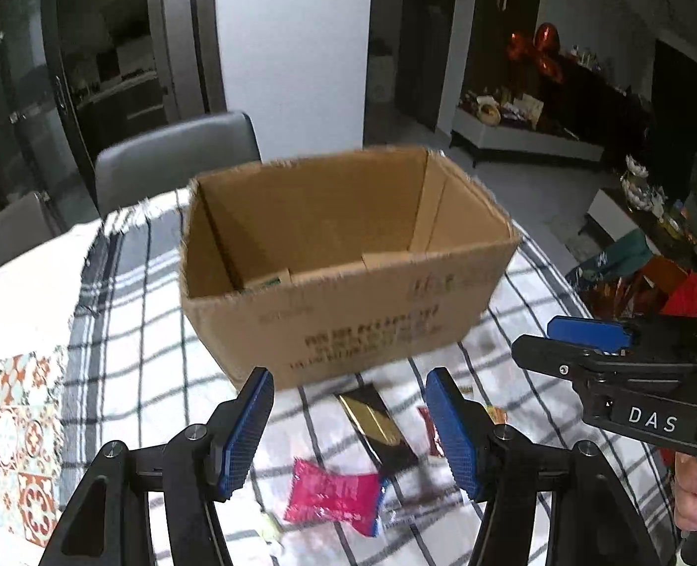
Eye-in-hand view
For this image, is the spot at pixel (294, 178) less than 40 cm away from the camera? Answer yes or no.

yes

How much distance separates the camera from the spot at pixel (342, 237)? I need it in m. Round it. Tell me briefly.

The spot at pixel (342, 237) sits 0.34 m from the camera.

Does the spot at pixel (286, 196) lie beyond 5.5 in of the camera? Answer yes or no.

yes

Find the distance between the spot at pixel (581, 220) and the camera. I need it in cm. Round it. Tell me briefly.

Along the camera's viewing axis, the spot at pixel (581, 220) is 181 cm out.

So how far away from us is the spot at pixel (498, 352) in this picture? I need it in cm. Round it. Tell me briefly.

The range from the camera to the spot at pixel (498, 352) is 30 cm.

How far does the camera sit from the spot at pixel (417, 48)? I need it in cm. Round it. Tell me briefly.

The camera sees the spot at pixel (417, 48) at a depth of 230 cm.

